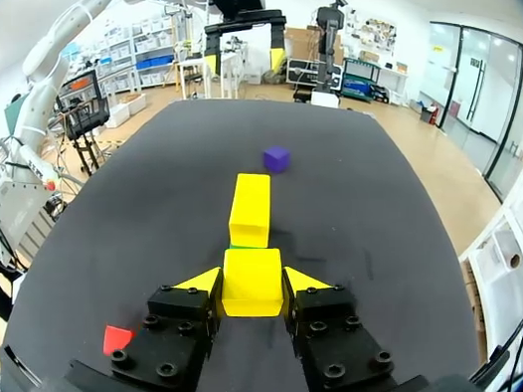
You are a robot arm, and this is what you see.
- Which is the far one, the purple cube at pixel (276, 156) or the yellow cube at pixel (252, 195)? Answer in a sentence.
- Comparing the yellow cube at pixel (252, 195) and the purple cube at pixel (276, 156), the more distant object is the purple cube.
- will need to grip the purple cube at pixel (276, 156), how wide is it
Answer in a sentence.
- Edge to edge, the purple cube at pixel (276, 156) spans 4.3 cm.
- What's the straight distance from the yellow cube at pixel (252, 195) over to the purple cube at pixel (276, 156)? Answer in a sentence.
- The actual distance between the yellow cube at pixel (252, 195) and the purple cube at pixel (276, 156) is close to 17.0 cm.
